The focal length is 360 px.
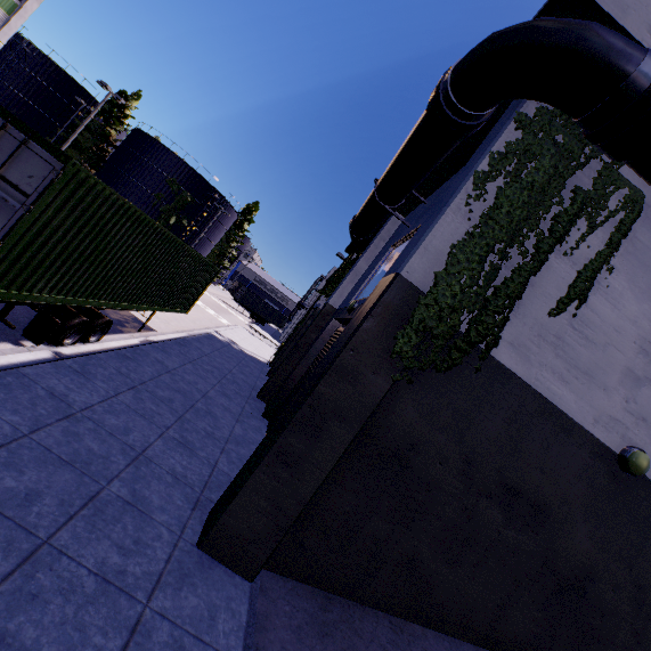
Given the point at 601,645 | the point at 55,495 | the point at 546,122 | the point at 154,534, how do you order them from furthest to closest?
the point at 601,645
the point at 546,122
the point at 154,534
the point at 55,495

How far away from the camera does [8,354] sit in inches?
268

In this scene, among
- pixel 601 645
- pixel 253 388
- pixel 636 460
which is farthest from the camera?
pixel 253 388

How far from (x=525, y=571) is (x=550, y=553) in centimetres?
55

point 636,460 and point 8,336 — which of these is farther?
point 8,336

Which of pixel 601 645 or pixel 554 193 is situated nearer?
pixel 554 193

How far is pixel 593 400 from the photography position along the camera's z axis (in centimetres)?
645

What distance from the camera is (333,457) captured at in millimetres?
5484

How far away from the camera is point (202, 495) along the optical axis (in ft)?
21.4

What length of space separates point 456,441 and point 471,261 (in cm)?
302

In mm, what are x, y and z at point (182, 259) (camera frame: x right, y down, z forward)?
(-4380, -2056, 11265)

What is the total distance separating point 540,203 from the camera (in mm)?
5677

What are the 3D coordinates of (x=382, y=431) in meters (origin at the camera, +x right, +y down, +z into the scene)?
(0.95, 1.74, 6.06)

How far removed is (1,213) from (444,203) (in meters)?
6.44

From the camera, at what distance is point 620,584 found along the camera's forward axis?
6560 mm

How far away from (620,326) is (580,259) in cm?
143

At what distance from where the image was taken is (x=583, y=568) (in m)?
6.48

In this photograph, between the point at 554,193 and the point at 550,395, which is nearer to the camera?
the point at 554,193

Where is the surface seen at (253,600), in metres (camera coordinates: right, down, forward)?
(-0.99, 3.81, 5.21)

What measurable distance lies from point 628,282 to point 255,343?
2794 cm

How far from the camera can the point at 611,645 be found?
6.56 m

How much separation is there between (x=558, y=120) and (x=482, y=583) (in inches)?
307

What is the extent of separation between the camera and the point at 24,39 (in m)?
46.3
